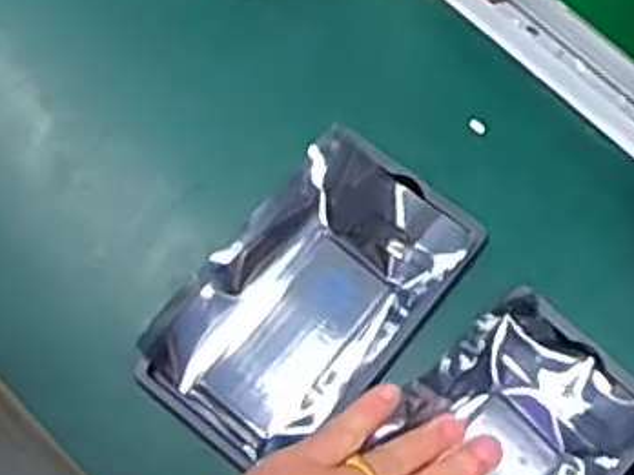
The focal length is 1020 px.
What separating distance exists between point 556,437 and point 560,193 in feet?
0.394

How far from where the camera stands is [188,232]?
502mm

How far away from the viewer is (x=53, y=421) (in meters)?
0.485

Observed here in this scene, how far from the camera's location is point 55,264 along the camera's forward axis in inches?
19.82

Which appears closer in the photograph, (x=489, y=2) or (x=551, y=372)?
(x=551, y=372)

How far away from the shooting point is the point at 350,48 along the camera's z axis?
530 mm

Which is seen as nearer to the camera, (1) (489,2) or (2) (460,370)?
(2) (460,370)

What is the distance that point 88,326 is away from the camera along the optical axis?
0.492 metres

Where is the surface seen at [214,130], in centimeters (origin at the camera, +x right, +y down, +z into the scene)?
(-5.2, -5.4, 51.6)

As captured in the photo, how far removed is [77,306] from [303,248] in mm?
113

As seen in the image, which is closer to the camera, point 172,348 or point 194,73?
point 172,348

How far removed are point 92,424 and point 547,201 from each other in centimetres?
24.5

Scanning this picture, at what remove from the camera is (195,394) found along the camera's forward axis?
473mm

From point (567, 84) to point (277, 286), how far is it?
183mm

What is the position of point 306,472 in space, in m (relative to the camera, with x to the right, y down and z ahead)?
(-0.004, 0.095, 0.410)

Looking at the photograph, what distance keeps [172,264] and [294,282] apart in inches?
2.47

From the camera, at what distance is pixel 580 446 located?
45.3cm

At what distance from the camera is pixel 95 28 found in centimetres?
53.7

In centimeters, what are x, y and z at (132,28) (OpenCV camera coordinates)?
(-9.6, -10.9, 53.5)

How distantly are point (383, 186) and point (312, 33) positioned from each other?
0.323 ft

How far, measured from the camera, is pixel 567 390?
1.511 ft
